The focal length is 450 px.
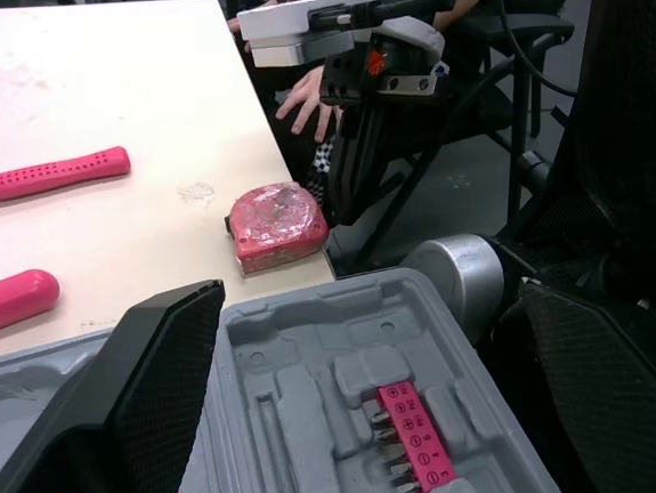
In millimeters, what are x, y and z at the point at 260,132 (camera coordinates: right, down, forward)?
(-61, -102, 407)

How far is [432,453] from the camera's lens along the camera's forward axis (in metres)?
0.187

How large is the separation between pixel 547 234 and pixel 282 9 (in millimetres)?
420

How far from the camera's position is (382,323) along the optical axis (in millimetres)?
241

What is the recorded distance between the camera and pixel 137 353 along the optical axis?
0.216ft

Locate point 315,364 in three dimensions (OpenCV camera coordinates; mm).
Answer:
(-6, 58, 220)

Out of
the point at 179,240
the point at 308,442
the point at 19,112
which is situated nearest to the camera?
the point at 308,442

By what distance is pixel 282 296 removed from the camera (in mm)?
233

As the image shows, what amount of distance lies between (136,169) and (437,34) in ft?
0.791

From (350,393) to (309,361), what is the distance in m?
0.028

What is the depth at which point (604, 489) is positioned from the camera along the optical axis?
0.072 metres

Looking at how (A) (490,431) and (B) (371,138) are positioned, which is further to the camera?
(B) (371,138)

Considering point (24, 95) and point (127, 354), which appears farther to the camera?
point (24, 95)

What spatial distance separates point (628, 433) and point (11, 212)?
14.33 inches

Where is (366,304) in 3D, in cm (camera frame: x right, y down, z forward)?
(2.1, 3.1, 24.3)

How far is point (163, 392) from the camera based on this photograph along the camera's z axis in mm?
69

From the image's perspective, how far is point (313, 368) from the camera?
0.219 metres

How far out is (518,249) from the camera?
1.180 ft

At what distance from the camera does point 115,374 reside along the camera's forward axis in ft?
0.205

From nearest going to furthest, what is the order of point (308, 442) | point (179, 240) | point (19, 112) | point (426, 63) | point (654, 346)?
point (654, 346)
point (308, 442)
point (426, 63)
point (179, 240)
point (19, 112)

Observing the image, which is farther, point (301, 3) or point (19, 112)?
point (19, 112)

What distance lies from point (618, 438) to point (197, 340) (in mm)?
74

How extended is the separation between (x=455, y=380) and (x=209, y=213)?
0.201 meters
